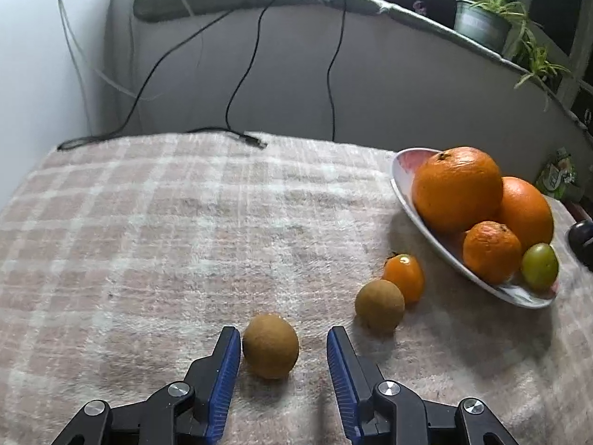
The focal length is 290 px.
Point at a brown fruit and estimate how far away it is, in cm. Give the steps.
Position in the image: (269, 338)
Opposite edges: (270, 314), (270, 379)
Apparent size = 379 − 314 = 65 px
Physical size ≈ 2.8 cm
Distance = focal length × physical size / apparent size = 290 × 2.8 / 65 = 12.5 cm
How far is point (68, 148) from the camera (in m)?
0.224
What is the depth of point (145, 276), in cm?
14.7
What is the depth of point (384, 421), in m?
0.069
